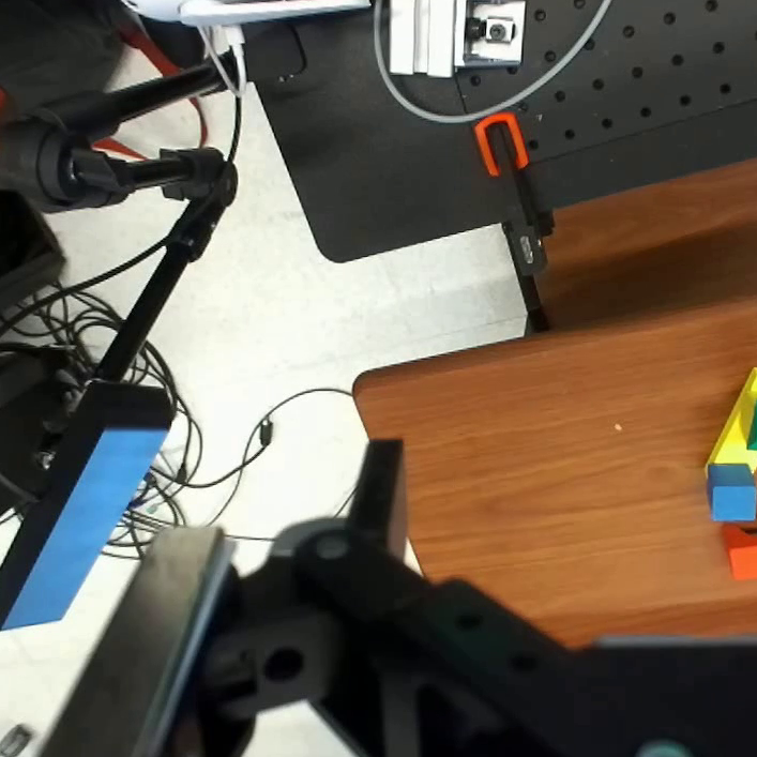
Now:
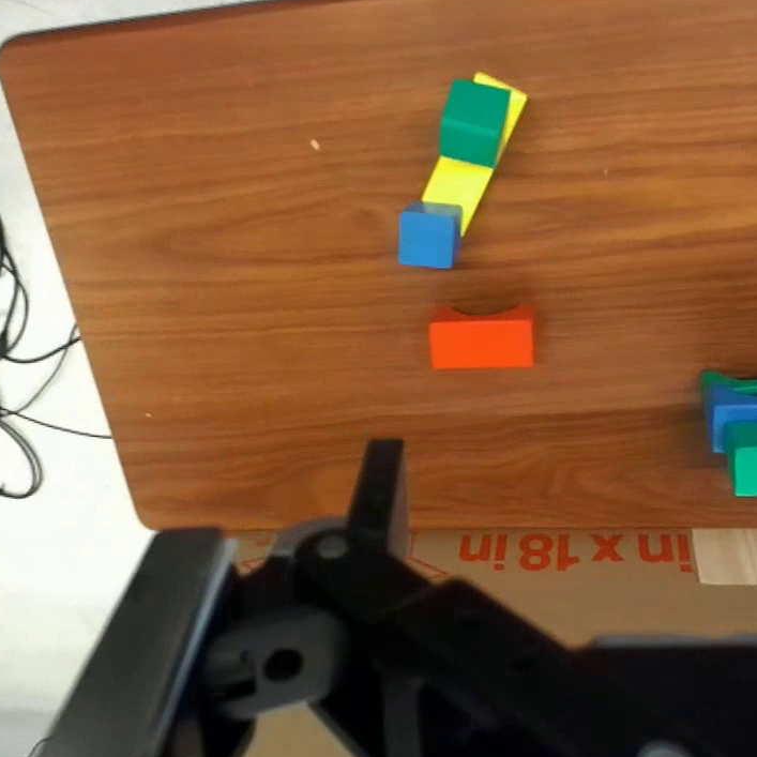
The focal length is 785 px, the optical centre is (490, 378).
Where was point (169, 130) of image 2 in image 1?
[497, 428]
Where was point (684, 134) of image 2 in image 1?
out of view
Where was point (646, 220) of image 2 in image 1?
out of view
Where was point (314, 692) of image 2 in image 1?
on the gripper
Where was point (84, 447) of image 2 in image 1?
hidden
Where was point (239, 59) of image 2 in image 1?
[554, 377]
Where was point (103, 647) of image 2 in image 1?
on the gripper
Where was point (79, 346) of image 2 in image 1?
hidden
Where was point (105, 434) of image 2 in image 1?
hidden
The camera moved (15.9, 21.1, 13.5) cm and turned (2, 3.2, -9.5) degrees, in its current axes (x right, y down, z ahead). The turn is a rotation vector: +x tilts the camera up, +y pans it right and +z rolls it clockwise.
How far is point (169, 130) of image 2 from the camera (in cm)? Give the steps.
In image 1: (497, 428)
Lens distortion: small
Without the rotation = (497, 428) rotated by (-2, -3.2, 9.5) degrees = (443, 452)
Shift in y = 452 - 130 = 322 px
Pixels from centre = 452 - 378 = 74 px
Depth = (focal length * move down - pixels from centre * move ahead) / shift = (785 * 21.1 - 74 * 13.5) / 322 = (16563.5 - 999) / 322 = 15564.5 / 322 = 48.3 cm
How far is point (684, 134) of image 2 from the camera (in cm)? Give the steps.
In image 1: out of view, so can't triangulate
Depth: about 43.5 cm
